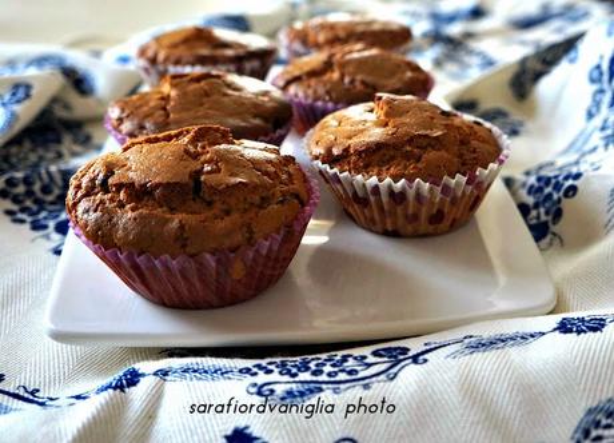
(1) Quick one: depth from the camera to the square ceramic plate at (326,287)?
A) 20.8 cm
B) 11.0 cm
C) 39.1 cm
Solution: C)
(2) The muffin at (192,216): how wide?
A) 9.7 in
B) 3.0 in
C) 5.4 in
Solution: B)
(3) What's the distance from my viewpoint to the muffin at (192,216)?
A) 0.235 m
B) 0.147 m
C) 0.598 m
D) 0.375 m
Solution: D)
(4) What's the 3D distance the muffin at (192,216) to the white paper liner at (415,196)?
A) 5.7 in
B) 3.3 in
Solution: B)
